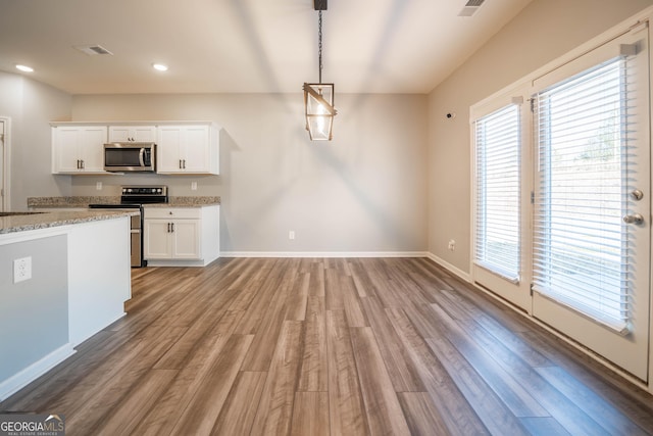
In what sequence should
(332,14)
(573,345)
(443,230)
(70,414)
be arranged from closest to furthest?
1. (70,414)
2. (573,345)
3. (332,14)
4. (443,230)

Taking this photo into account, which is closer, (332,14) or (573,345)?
(573,345)

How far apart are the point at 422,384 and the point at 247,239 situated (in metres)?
3.67

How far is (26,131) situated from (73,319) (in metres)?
3.89

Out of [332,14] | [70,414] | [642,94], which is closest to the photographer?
[70,414]

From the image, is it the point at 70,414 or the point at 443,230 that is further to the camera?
the point at 443,230

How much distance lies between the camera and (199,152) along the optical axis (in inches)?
163

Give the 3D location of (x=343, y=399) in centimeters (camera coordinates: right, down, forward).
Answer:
(8, 89, 133)

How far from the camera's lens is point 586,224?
1761mm

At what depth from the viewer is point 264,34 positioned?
9.34ft

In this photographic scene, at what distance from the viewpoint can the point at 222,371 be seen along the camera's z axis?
60.9 inches

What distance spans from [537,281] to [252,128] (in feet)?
13.9

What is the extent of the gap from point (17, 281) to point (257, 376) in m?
1.36

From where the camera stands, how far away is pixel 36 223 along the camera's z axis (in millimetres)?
1493

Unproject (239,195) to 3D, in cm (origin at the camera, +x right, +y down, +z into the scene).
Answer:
(-146, -38, 452)

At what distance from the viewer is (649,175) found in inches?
56.9

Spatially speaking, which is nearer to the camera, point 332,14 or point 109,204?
point 332,14

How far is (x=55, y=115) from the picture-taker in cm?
428

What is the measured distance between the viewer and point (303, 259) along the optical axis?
14.4 feet

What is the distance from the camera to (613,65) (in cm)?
160

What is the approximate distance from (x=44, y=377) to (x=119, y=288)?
84 centimetres

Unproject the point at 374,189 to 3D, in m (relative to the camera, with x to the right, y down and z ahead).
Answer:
(0.81, -0.48, 4.54)

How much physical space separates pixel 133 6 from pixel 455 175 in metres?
3.92
